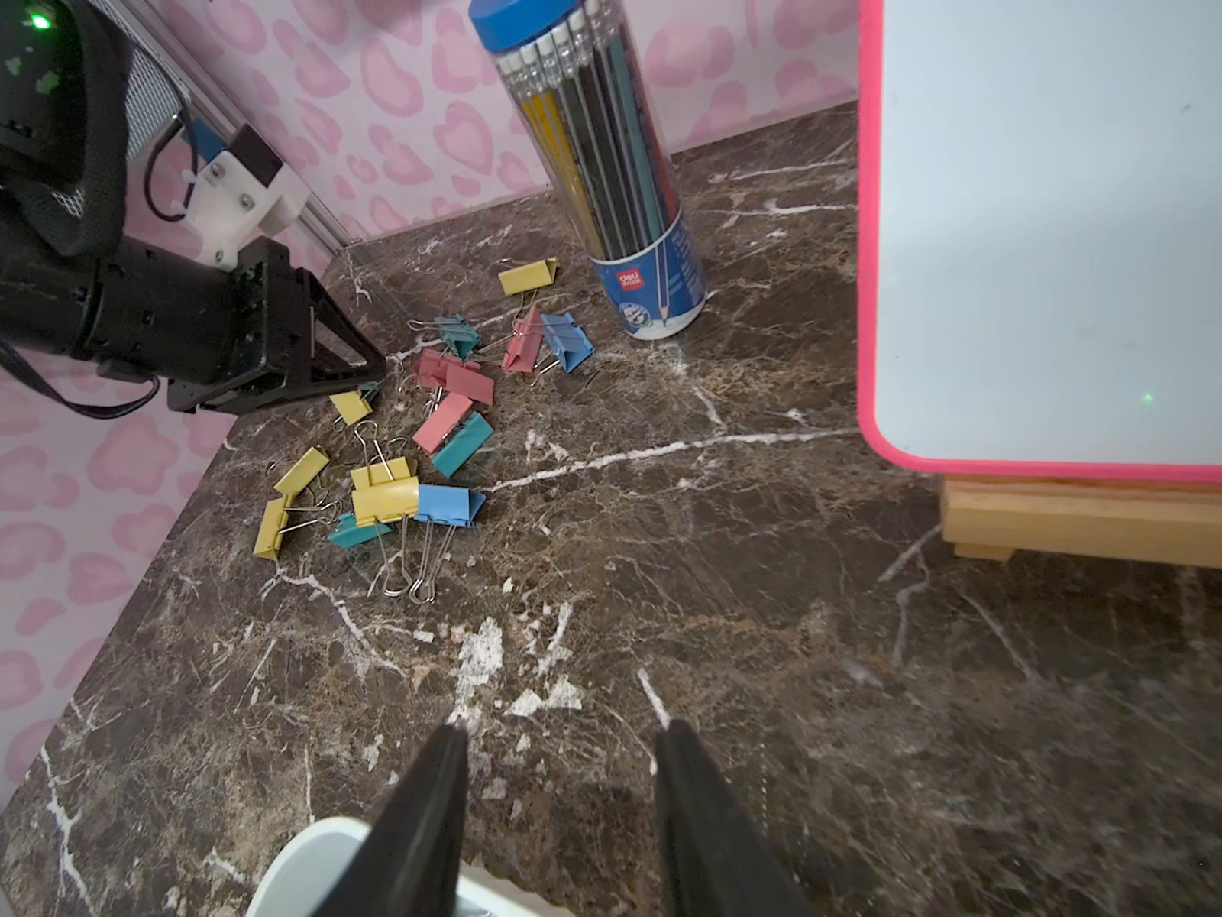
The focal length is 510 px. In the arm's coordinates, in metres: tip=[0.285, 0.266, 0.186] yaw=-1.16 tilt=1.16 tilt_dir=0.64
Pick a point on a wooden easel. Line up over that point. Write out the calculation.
Wooden easel: pixel (1094, 524)
Spot straight below the gripper: (745, 820)
Offset right in the picture ≈ 0.135 m
Offset up in the picture ≈ 0.068 m
Picture right, in the arm's axes = (cos(yaw), sin(yaw)) = (cos(-1.16), sin(-1.16)) = (0.399, -0.917)
Picture up, in the arm's axes = (-sin(yaw), cos(yaw)) = (0.917, 0.399)
Move = offset right × picture right + offset up × picture up = 0.135 × (0.399, -0.917) + 0.068 × (0.917, 0.399) = (0.116, -0.097) m
Target = tip + move = (0.285, 0.266) + (0.116, -0.097) = (0.401, 0.169) m
Distance to move = √(0.116² + (-0.097)²) = 0.151 m
Lined up already (within 0.02 m)? 0.151 ≥ 0.02, so no
